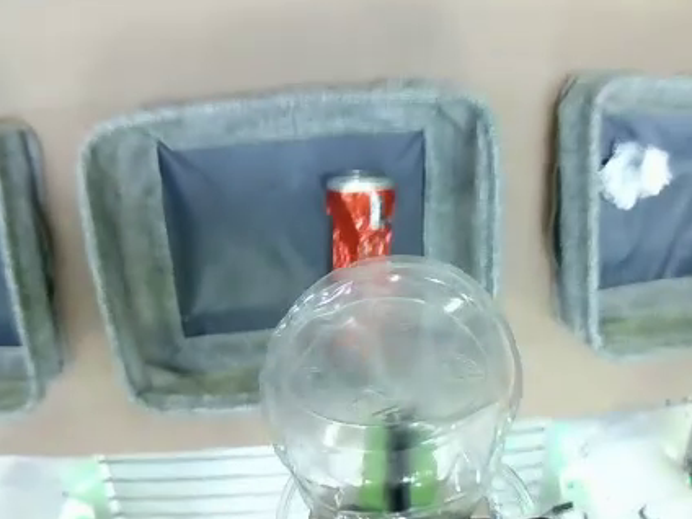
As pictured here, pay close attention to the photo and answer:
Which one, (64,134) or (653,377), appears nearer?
(64,134)

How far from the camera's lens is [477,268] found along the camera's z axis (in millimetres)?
437

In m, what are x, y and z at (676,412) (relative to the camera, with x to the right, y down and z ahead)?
(0.470, 0.211, 0.728)

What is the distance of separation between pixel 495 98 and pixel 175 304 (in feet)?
1.022

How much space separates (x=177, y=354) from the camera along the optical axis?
0.488 metres

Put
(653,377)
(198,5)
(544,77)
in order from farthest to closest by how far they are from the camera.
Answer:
(653,377)
(544,77)
(198,5)

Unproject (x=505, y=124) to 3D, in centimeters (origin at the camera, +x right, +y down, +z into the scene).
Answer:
(12.9, -11.1, 46.2)

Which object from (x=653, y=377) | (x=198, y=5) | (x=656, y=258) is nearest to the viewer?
(x=198, y=5)

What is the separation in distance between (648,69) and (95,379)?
1.862 ft

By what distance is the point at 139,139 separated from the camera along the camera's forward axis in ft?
1.398

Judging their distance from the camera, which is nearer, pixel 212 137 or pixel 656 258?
pixel 212 137

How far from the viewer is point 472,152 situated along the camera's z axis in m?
0.422

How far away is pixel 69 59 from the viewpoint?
1.373 feet

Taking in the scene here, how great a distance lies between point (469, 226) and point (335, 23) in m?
0.186

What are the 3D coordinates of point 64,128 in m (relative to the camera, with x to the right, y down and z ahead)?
(-0.227, -0.109, 0.434)

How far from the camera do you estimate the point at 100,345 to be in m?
0.492

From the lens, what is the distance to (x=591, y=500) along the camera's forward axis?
67.8 cm

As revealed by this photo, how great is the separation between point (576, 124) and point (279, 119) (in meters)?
0.226

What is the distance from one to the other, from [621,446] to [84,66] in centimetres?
74.3

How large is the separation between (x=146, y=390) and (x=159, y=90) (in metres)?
0.236

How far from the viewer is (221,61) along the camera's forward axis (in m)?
0.431

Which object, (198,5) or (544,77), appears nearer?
(198,5)

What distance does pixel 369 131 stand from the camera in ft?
1.471
